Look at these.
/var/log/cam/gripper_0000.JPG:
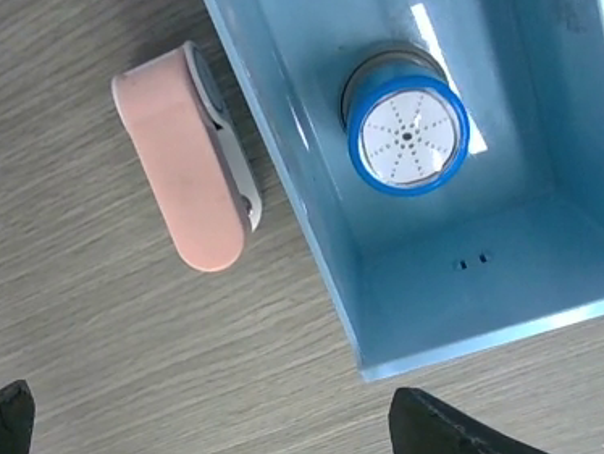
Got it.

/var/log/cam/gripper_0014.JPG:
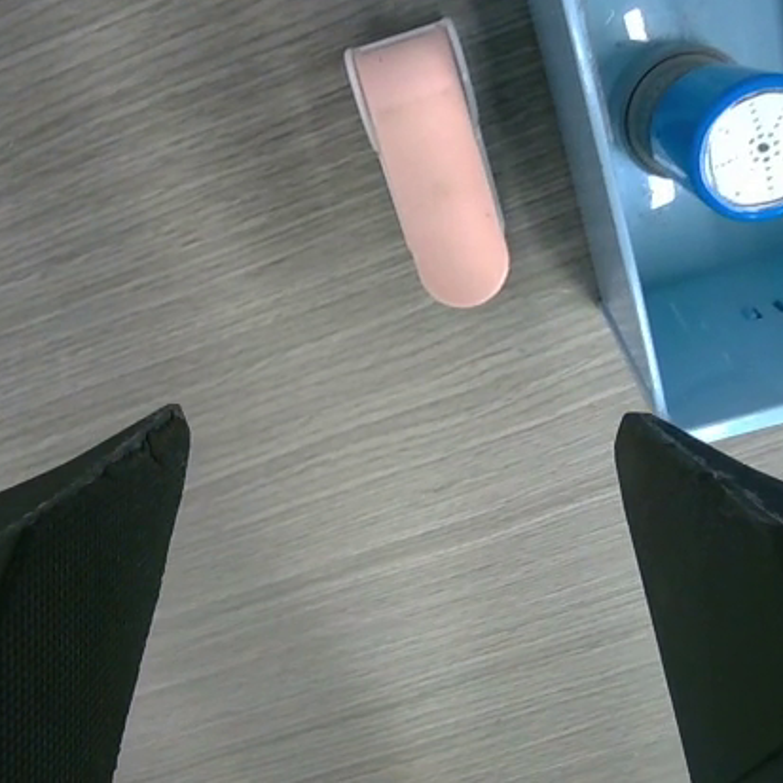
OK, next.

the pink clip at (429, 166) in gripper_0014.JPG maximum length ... 6.4 cm
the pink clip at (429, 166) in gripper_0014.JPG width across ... 2.3 cm
